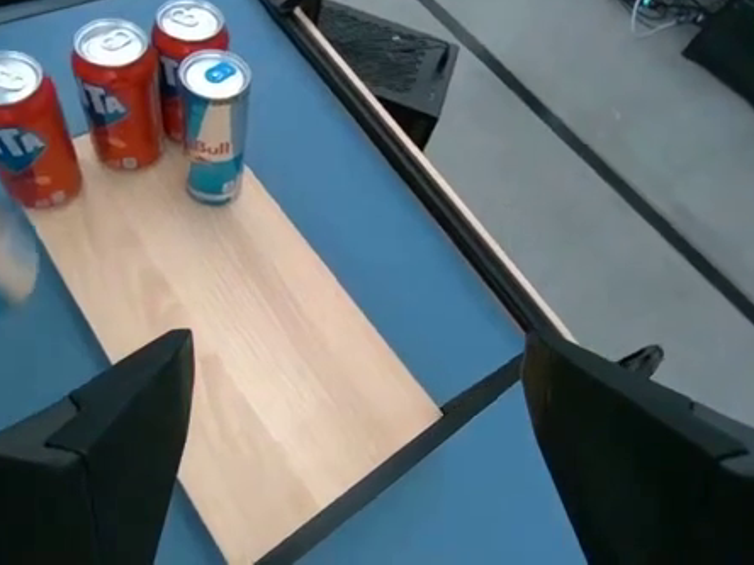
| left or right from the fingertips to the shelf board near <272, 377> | left |
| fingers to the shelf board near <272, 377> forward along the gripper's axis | 281 millimeters |
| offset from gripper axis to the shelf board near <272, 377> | left by 45 millimeters and down by 183 millimeters |
